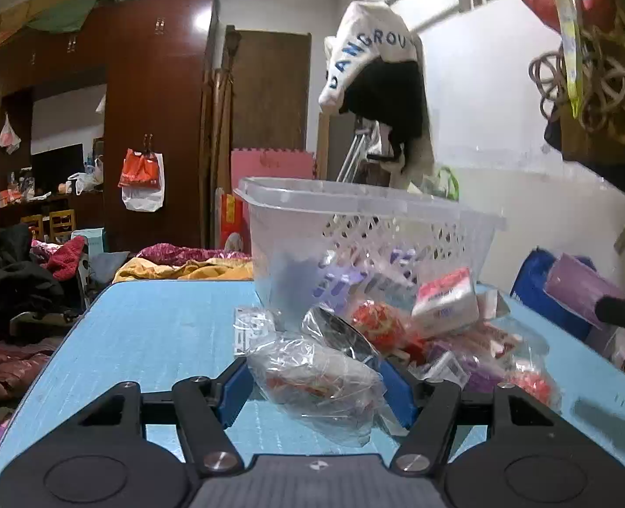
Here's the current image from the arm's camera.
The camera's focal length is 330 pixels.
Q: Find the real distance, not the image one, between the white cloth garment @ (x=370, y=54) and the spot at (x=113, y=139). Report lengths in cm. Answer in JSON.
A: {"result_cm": 188.2}
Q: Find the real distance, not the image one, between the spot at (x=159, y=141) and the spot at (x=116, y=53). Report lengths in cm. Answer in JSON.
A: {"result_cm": 86.8}
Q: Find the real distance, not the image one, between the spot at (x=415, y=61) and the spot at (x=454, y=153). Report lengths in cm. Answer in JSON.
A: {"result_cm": 53.8}
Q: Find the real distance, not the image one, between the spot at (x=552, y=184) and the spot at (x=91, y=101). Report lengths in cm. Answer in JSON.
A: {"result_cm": 323.0}
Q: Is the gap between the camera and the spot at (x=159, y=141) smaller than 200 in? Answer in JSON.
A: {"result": true}
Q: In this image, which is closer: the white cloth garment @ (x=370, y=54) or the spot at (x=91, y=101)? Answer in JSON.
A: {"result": "white cloth garment @ (x=370, y=54)"}
